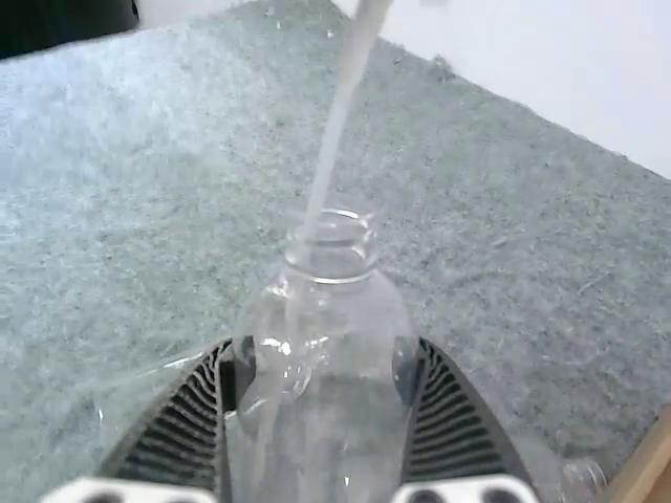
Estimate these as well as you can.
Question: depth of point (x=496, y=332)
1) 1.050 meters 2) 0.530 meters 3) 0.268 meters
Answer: 3) 0.268 meters

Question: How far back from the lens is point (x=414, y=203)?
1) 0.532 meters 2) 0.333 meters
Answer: 2) 0.333 meters

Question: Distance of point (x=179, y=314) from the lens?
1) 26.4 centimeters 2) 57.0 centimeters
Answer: 1) 26.4 centimeters

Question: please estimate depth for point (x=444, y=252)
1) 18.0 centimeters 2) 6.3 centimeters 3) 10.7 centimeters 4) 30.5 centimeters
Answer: 4) 30.5 centimeters

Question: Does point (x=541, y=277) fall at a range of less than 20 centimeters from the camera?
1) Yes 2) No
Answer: 2) No

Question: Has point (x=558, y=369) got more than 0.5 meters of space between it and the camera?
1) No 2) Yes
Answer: 1) No

